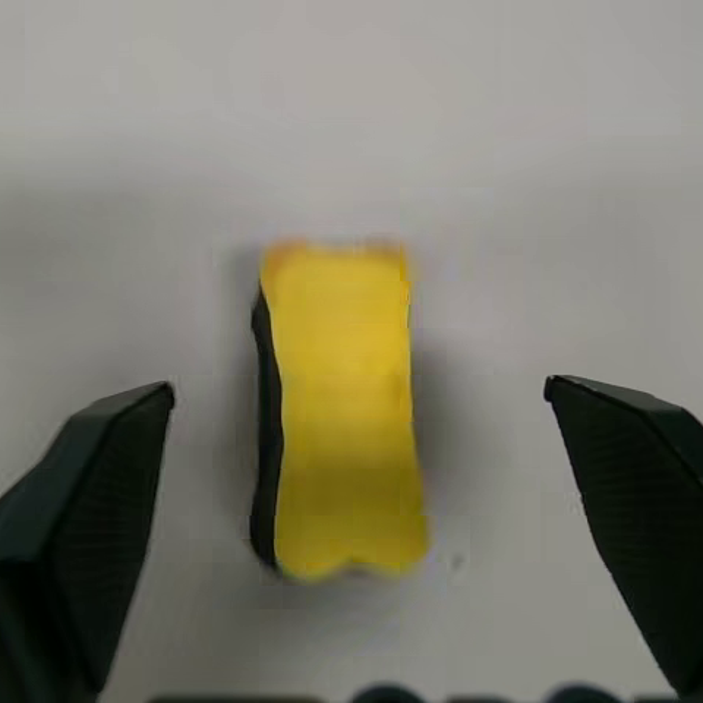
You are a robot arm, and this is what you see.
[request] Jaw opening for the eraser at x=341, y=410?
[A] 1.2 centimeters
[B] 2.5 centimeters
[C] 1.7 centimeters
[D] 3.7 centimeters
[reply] [D] 3.7 centimeters
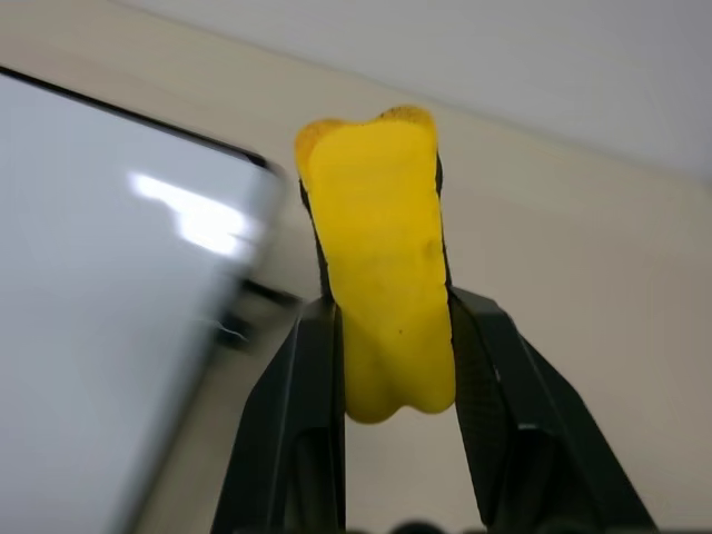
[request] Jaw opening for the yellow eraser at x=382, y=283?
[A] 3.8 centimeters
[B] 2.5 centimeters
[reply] [B] 2.5 centimeters
